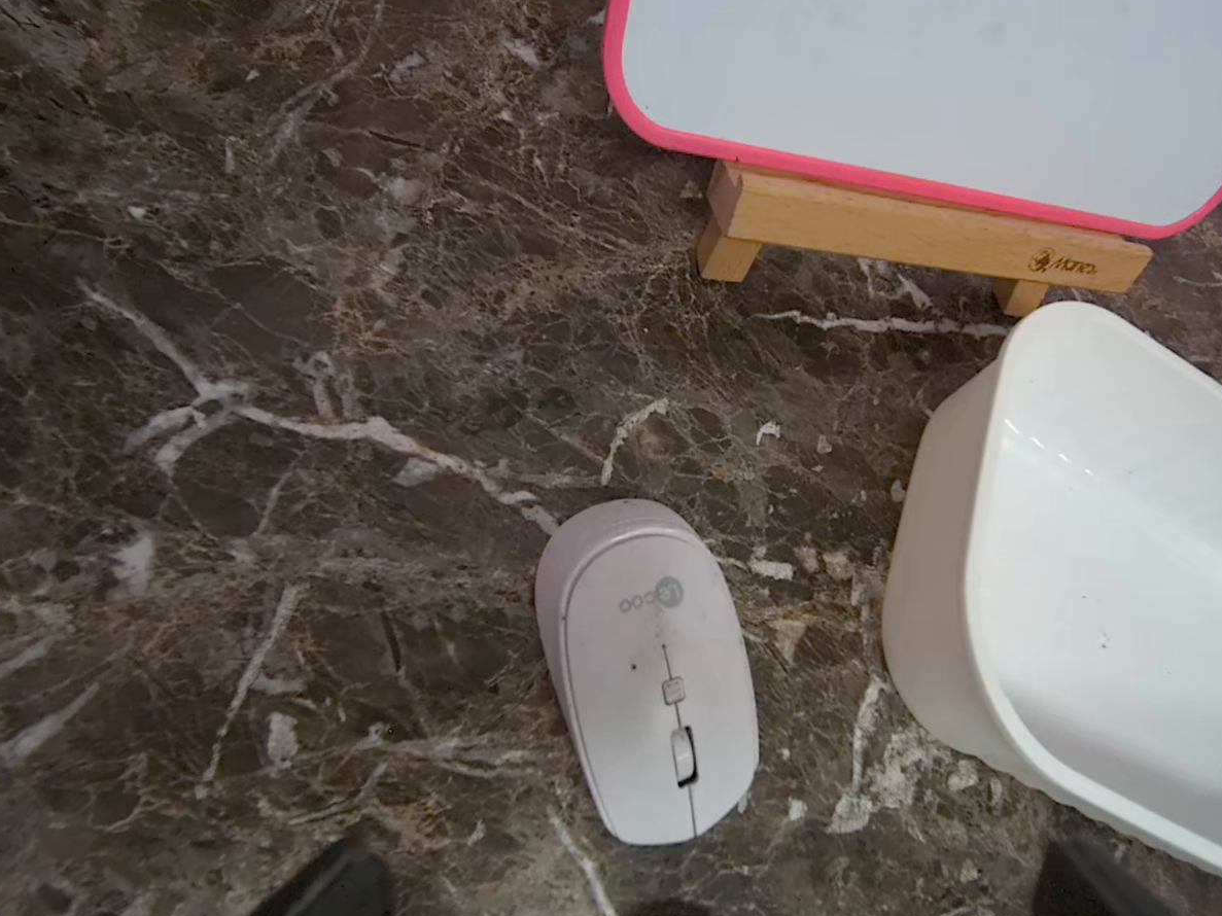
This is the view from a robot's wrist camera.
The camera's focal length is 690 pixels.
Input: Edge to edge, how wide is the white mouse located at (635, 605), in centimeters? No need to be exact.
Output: 6 cm
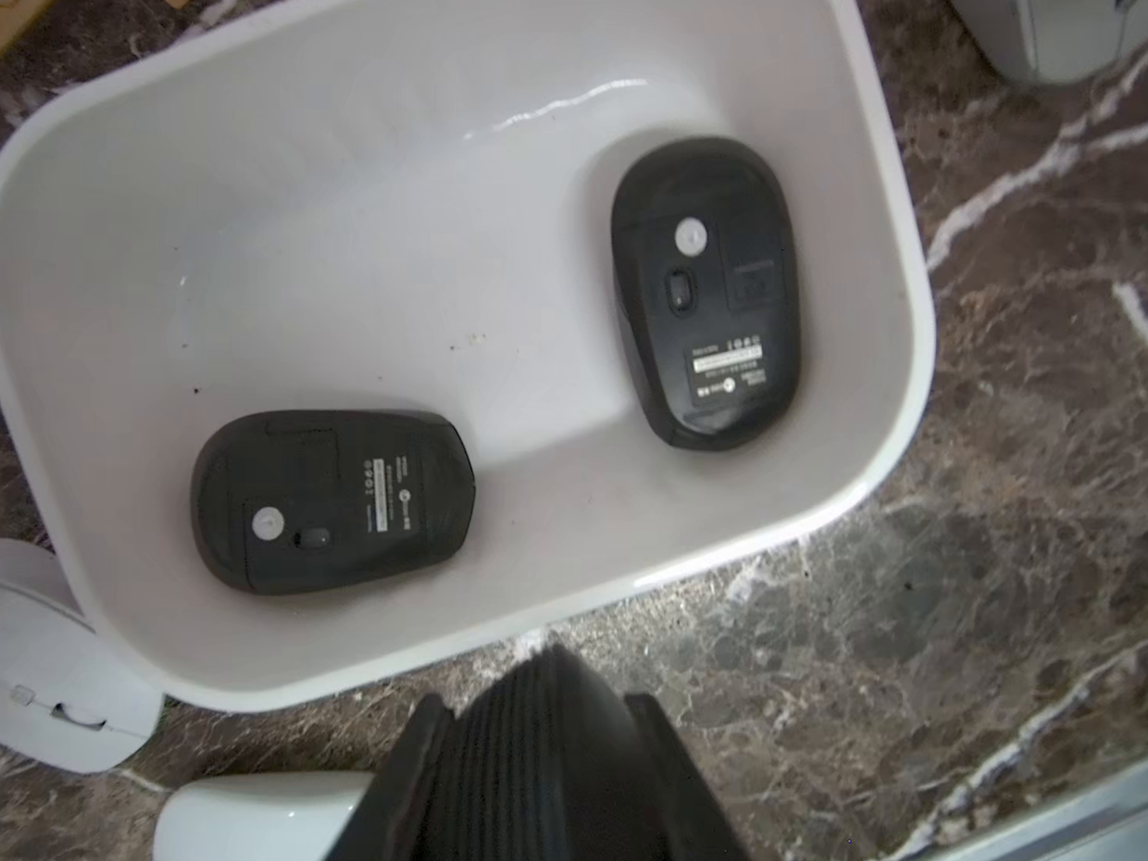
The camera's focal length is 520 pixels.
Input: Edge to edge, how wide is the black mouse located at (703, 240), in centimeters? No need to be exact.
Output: 6 cm
